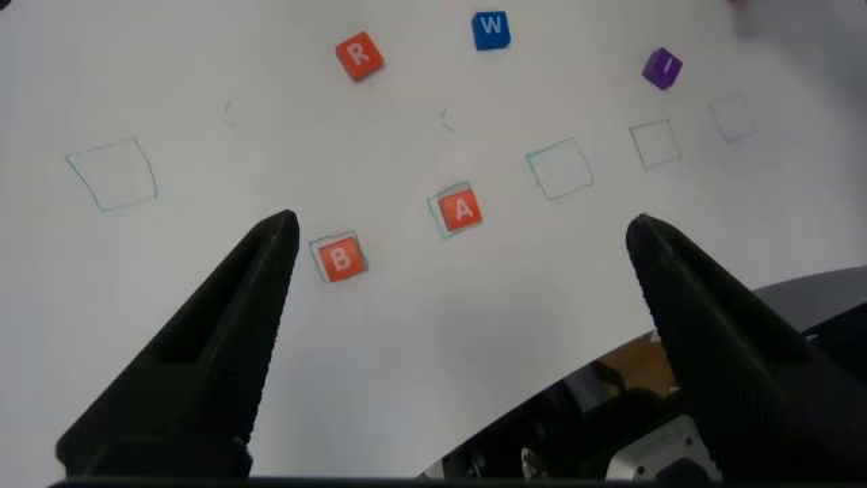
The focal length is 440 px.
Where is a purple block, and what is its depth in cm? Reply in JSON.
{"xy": [664, 67], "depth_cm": 44.5}
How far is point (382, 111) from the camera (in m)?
0.389
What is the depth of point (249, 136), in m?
0.361
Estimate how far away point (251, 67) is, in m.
0.364
